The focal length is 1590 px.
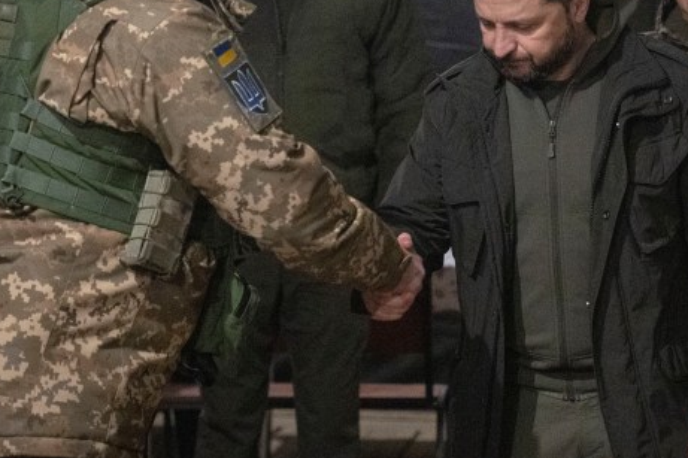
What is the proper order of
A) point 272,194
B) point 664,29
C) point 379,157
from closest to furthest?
point 272,194, point 664,29, point 379,157

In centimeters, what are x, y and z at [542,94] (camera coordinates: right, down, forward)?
(36, -24, 288)

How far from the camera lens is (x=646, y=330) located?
2.77 meters

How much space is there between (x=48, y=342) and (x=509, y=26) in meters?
0.96

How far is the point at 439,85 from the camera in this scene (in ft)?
9.86

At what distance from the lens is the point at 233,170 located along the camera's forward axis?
8.55 ft

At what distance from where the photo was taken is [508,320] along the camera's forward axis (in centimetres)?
286

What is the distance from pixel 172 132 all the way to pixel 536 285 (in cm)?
72

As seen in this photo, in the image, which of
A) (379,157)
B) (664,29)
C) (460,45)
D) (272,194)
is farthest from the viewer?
(460,45)

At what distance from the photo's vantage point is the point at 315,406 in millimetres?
4328

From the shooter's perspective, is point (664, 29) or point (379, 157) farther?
point (379, 157)

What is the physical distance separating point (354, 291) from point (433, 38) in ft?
11.8

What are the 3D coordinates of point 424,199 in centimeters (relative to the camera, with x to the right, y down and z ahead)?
(16, -6, 306)

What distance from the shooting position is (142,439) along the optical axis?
2824mm

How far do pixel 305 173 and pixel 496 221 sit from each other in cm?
38

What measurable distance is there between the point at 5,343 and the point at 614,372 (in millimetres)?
1030

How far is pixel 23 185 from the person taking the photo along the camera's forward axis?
264cm

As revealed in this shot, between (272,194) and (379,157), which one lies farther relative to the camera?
(379,157)

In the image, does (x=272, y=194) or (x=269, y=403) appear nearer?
(x=272, y=194)

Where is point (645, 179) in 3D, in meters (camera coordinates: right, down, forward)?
(0.53, -0.09, 2.77)

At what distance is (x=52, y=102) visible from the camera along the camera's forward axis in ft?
8.60

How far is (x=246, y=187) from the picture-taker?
262cm

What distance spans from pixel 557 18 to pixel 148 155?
751mm
